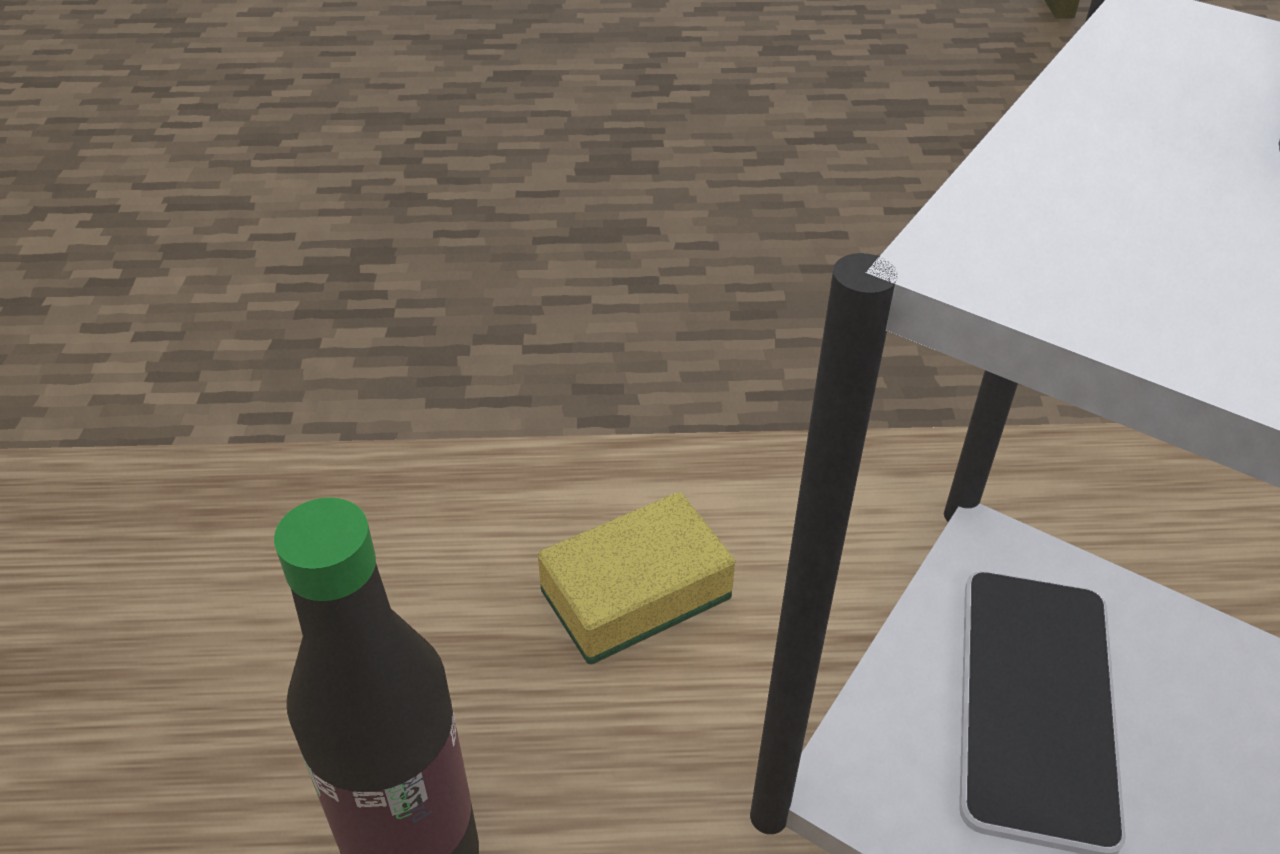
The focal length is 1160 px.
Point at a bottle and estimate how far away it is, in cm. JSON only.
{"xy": [369, 696], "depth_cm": 41.2}
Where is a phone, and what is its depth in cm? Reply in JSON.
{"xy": [1039, 716], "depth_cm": 56.5}
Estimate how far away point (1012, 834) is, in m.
0.52
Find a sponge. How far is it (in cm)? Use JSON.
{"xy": [635, 576], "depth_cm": 61.3}
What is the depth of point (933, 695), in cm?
58.3
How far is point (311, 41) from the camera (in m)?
3.07
